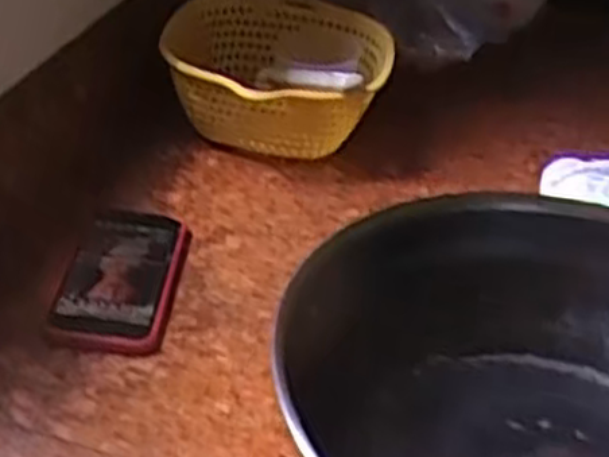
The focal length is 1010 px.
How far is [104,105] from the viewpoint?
72.9 cm

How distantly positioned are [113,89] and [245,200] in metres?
0.13

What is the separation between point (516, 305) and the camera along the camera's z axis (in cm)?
61.5

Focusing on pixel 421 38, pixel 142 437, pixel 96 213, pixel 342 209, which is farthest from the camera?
pixel 421 38

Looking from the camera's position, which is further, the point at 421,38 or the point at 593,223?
the point at 421,38

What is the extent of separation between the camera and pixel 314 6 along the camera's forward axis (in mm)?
851

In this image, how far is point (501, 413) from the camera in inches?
22.61

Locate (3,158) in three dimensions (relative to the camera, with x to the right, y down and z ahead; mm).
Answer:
(-190, -44, 634)

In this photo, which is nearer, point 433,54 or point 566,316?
point 566,316

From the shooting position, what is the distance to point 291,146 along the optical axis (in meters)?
0.77

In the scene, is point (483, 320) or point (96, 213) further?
point (96, 213)

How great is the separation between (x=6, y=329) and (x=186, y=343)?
106mm

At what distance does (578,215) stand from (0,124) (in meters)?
0.37

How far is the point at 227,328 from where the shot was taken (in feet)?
2.03

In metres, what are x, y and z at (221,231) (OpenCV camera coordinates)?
(-0.058, 0.002, 0.701)

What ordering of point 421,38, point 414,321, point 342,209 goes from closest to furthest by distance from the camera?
1. point 414,321
2. point 342,209
3. point 421,38

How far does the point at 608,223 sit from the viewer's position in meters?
0.61

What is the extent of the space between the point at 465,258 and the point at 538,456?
0.12m

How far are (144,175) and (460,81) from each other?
1.037ft

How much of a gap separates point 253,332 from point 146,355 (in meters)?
0.07

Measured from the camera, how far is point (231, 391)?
0.57 m

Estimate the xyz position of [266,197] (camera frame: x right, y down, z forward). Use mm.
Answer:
(-28, -23, 736)

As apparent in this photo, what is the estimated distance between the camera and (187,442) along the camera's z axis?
53.8 centimetres
